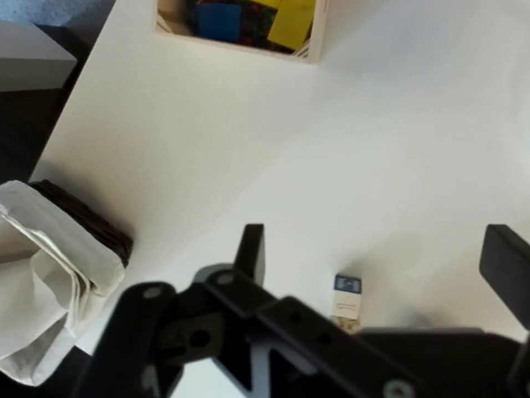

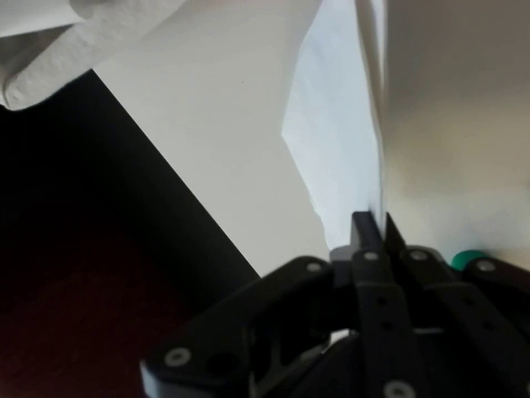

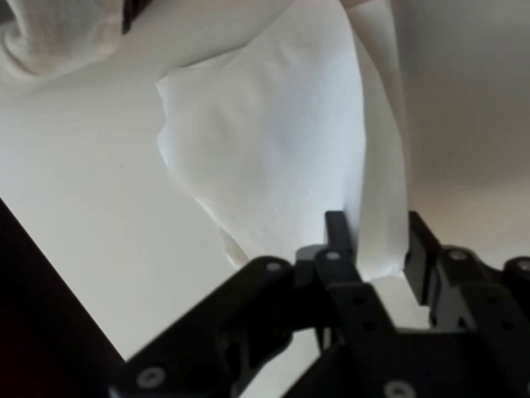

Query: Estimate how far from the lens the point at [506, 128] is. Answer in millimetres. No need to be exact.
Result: About 172 mm.
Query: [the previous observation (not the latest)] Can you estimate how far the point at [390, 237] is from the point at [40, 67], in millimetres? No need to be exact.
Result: About 200 mm.
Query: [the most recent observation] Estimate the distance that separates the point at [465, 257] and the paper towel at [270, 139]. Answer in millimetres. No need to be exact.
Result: About 110 mm.
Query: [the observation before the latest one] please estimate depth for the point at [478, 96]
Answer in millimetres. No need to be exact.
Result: About 209 mm.
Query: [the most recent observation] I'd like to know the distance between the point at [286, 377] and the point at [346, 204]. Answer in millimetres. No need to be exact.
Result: About 179 mm.
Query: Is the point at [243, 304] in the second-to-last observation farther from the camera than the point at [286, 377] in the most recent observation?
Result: No.
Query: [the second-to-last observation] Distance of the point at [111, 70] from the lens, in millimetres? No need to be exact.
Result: About 306 mm.
